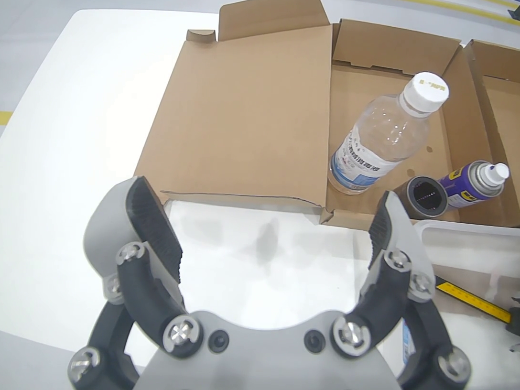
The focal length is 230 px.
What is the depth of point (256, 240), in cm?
30.5
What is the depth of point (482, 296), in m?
0.28
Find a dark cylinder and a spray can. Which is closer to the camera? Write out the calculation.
Dark cylinder: pixel (422, 196), depth ≈ 27.2 cm
Spray can: pixel (480, 180), depth ≈ 23.3 cm
Compare the depths: 23.3 < 27.2
Closer: spray can
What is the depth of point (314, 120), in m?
0.30
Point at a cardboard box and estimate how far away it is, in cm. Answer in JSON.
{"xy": [254, 112], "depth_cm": 33.0}
